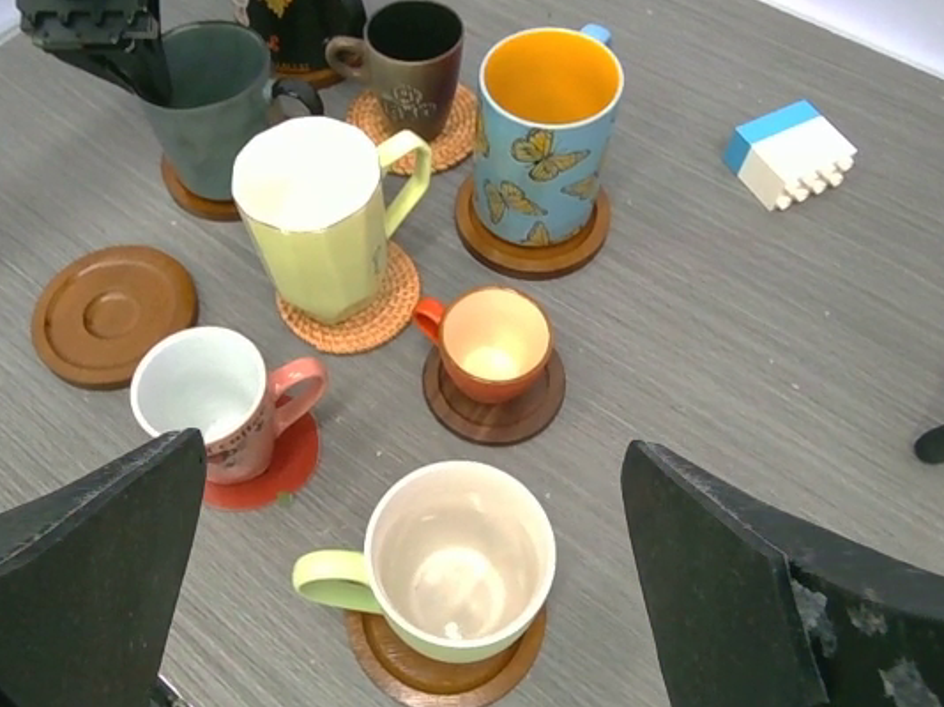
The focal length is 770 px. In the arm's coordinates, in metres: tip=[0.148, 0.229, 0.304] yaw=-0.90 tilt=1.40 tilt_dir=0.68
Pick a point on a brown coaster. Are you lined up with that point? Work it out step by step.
Brown coaster: pixel (435, 686)
Where the gripper would land, going straight down: (435, 641)
Offset right in the picture ≈ -0.002 m
Offset up in the picture ≈ -0.005 m
Picture right, in the arm's axes = (cos(yaw), sin(yaw)) = (cos(-0.90), sin(-0.90)) = (0.622, -0.783)
Picture up, in the arm's axes = (-sin(yaw), cos(yaw)) = (0.783, 0.622)
Move = offset right × picture right + offset up × picture up = -0.002 × (0.622, -0.783) + (-0.005) × (0.783, 0.622) = (-0.005, -0.002) m
Goal = tip + move = (0.148, 0.229) + (-0.005, -0.002) = (0.143, 0.227) m
Distance to move = √((-0.005)² + (-0.002)²) = 0.005 m
Lined up (within 0.02 m)? 0.005 < 0.02, so yes
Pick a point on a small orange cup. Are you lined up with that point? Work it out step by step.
Small orange cup: pixel (492, 331)
Where the gripper would land, going straight down: (435, 641)
Offset right in the picture ≈ 0.031 m
Offset up in the picture ≈ 0.178 m
Picture right, in the arm's axes = (cos(yaw), sin(yaw)) = (cos(-0.90), sin(-0.90)) = (0.622, -0.783)
Picture up, in the arm's axes = (-sin(yaw), cos(yaw)) = (0.783, 0.622)
Move = offset right × picture right + offset up × picture up = 0.031 × (0.622, -0.783) + 0.178 × (0.783, 0.622) = (0.159, 0.086) m
Goal = tip + move = (0.148, 0.229) + (0.159, 0.086) = (0.307, 0.315) m
Distance to move = √(0.159² + 0.086²) = 0.181 m
Lined up (within 0.02 m)? 0.181 ≥ 0.02, so no
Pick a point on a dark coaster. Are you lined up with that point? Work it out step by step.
Dark coaster: pixel (117, 301)
Where the gripper would land, going straight down: (435, 641)
Offset right in the picture ≈ -0.218 m
Offset up in the picture ≈ 0.237 m
Picture right, in the arm's axes = (cos(yaw), sin(yaw)) = (cos(-0.90), sin(-0.90)) = (0.622, -0.783)
Picture up, in the arm's axes = (-sin(yaw), cos(yaw)) = (0.783, 0.622)
Move = offset right × picture right + offset up × picture up = -0.218 × (0.622, -0.783) + 0.237 × (0.783, 0.622) = (0.050, 0.318) m
Goal = tip + move = (0.148, 0.229) + (0.050, 0.318) = (0.198, 0.547) m
Distance to move = √(0.050² + 0.318²) = 0.322 m
Lined up (within 0.02 m)? 0.322 ≥ 0.02, so no
